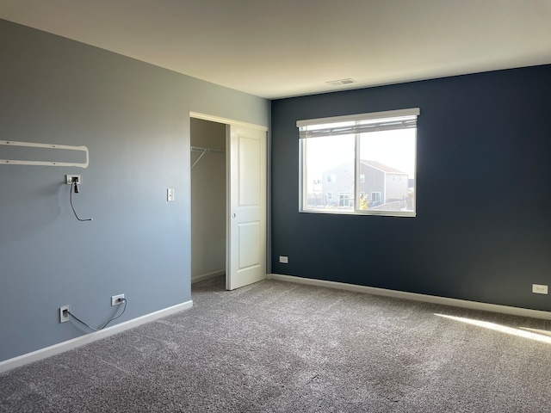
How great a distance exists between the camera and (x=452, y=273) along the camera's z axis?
4.31 m

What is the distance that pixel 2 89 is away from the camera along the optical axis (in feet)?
9.02

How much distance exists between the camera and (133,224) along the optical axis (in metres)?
3.66

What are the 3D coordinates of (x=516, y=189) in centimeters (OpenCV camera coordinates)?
(236, -16, 395)

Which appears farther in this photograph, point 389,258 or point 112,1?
point 389,258

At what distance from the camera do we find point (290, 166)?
538 centimetres

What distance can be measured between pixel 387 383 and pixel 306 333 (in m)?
0.99

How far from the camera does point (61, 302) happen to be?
311cm

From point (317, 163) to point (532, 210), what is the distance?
8.02ft

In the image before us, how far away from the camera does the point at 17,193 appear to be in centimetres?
284

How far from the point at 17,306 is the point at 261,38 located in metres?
2.63

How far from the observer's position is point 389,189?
15.4 feet

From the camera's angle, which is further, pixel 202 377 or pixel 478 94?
pixel 478 94

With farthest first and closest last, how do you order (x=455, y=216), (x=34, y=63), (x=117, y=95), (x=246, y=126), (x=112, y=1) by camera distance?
(x=246, y=126)
(x=455, y=216)
(x=117, y=95)
(x=34, y=63)
(x=112, y=1)

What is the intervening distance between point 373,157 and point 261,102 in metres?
1.63

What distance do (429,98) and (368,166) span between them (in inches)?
39.1

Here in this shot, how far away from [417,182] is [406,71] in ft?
3.93

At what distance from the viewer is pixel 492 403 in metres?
2.39

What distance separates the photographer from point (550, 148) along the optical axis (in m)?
3.79

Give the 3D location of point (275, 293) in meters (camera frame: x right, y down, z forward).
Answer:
(0.01, 1.04, 4.78)

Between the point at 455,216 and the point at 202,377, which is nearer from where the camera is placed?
the point at 202,377

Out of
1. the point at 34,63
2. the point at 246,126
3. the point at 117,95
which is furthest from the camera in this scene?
the point at 246,126

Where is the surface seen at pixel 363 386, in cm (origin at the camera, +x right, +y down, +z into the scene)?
(57, 116, 259)
